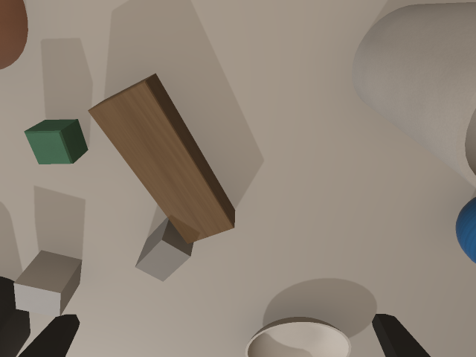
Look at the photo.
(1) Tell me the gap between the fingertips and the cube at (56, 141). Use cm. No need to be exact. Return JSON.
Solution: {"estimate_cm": 17}
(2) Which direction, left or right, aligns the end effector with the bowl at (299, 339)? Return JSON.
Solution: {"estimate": "right"}
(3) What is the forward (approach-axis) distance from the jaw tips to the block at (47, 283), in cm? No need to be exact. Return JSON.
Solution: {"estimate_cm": 11}
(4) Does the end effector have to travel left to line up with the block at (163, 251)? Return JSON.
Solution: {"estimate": true}
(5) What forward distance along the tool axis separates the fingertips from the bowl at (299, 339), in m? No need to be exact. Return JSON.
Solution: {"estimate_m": 0.13}
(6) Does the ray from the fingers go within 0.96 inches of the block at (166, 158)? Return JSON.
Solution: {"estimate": false}
